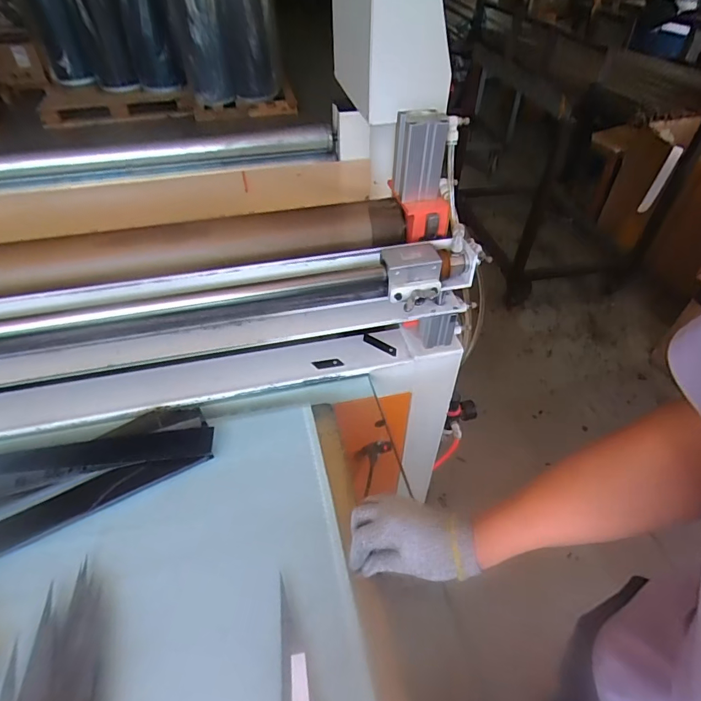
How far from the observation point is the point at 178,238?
59.5cm

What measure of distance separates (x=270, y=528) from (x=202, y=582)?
3.61 inches

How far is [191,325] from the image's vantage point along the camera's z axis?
572mm

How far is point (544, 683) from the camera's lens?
1.025 m

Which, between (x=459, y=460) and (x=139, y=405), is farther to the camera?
(x=459, y=460)

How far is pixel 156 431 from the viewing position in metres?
0.606

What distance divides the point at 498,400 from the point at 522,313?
0.661m

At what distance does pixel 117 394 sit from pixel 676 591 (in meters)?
1.233

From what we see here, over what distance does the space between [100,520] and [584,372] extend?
160.7cm

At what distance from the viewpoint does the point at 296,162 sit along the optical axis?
3.441ft

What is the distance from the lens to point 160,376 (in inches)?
26.71

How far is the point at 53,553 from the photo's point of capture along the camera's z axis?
0.496m

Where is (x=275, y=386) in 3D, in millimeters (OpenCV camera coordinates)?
(-114, 55, 668)

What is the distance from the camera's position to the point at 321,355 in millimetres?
706

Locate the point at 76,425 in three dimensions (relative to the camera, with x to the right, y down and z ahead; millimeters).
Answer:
(-392, 107, 634)

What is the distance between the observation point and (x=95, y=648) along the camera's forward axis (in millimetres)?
419

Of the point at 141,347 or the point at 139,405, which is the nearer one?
the point at 141,347

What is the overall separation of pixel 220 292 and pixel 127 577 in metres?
0.337

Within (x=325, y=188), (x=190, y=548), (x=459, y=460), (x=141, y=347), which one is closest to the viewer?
(x=190, y=548)

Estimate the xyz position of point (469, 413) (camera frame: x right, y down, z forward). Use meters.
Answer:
(0.253, 0.134, 0.941)

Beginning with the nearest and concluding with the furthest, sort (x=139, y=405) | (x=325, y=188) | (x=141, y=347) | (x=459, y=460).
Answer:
(x=141, y=347), (x=139, y=405), (x=325, y=188), (x=459, y=460)

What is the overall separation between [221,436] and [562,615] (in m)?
0.984

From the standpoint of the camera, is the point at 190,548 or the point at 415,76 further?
the point at 415,76
